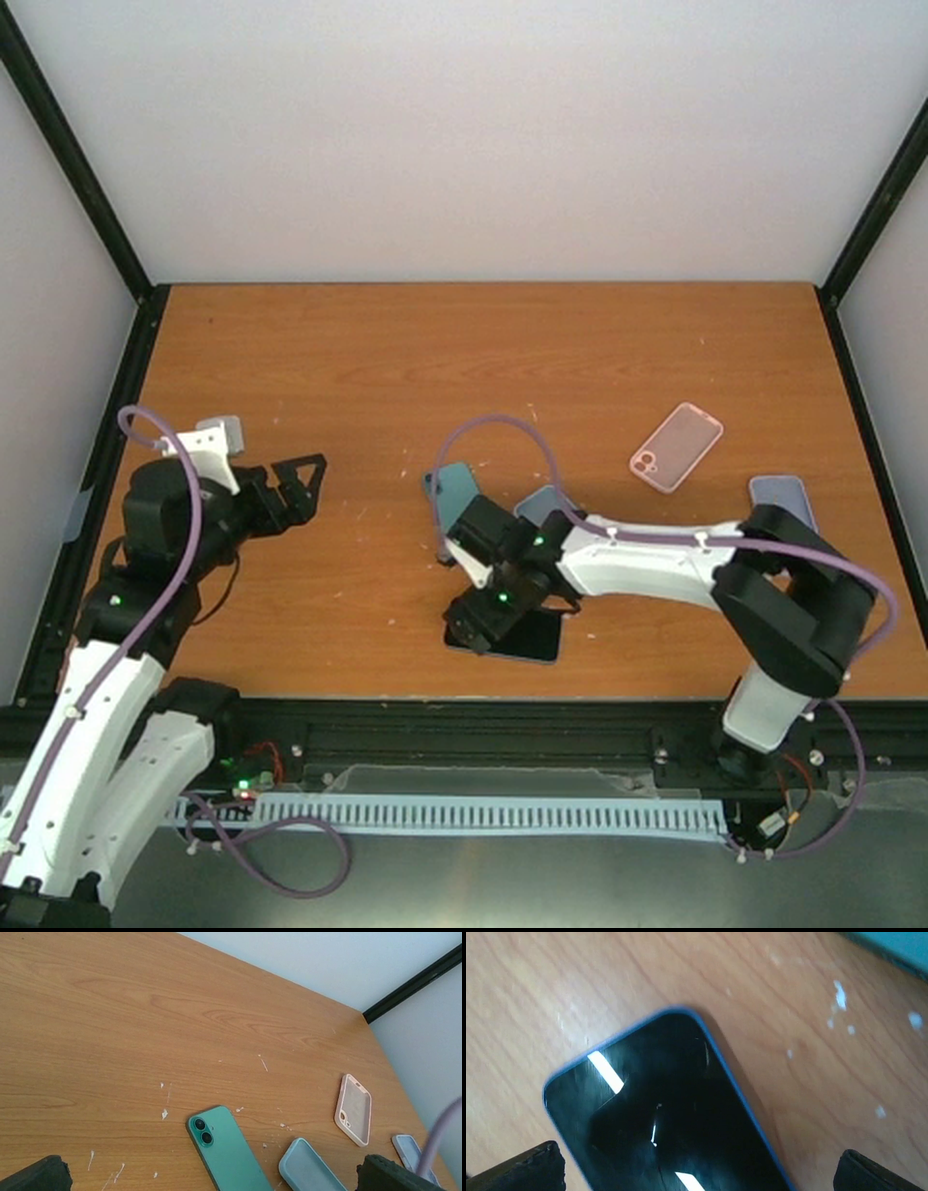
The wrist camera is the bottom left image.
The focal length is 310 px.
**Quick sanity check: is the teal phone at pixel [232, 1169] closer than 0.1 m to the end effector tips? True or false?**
false

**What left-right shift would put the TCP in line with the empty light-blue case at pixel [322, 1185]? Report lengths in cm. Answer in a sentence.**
To line the gripper up with the empty light-blue case at pixel [322, 1185], it needs to move 16 cm right.

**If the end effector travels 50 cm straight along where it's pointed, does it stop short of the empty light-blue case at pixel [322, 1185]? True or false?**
false

